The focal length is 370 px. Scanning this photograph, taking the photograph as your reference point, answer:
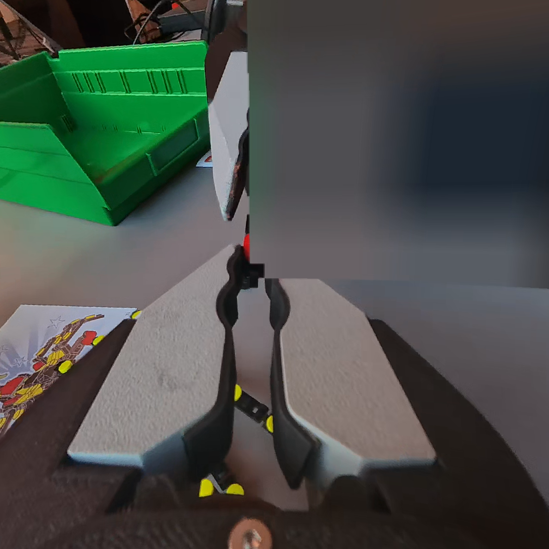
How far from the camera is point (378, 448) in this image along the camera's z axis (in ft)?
0.216

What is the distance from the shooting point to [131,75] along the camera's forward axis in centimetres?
45.7

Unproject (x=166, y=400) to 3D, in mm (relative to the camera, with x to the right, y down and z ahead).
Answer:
(-22, 25, 72)

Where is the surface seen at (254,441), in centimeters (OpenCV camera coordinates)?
(-1.1, 8.5, 18.4)

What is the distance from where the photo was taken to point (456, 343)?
0.213 meters

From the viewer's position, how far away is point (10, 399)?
21.2 cm

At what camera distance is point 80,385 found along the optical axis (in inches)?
2.92

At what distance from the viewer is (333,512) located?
5.6 centimetres

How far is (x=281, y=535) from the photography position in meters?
0.050

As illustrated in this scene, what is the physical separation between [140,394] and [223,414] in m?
0.017

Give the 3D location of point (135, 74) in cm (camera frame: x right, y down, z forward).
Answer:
(-17.3, -24.3, 45.4)

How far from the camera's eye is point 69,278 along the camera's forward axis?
29.8 cm

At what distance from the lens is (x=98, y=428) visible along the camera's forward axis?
66mm
